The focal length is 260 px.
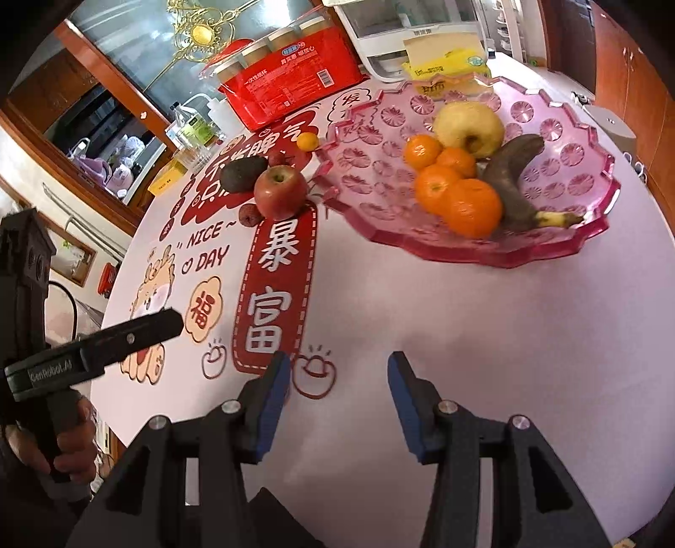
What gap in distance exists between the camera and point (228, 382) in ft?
0.785

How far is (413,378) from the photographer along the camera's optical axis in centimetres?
9.4

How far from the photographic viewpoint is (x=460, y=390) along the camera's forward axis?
15.6 centimetres

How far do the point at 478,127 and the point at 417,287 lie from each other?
6.35 inches

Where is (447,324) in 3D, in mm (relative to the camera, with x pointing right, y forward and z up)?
(82, 180, -25)

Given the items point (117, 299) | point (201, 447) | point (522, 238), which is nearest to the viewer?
point (201, 447)

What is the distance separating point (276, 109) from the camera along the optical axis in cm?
45.0

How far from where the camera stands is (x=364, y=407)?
17.9cm

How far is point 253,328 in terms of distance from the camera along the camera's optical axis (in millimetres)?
254

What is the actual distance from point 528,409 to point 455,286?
0.366 ft

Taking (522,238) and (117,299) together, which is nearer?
(522,238)

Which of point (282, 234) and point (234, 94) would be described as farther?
point (234, 94)

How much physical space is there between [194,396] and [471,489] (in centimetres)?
30.2

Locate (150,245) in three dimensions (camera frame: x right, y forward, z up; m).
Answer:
(-0.461, 0.506, 0.112)

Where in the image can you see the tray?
(561, 249)

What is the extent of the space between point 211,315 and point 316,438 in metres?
0.199

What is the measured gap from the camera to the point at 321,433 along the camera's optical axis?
182mm

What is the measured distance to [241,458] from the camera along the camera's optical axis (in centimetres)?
6.3
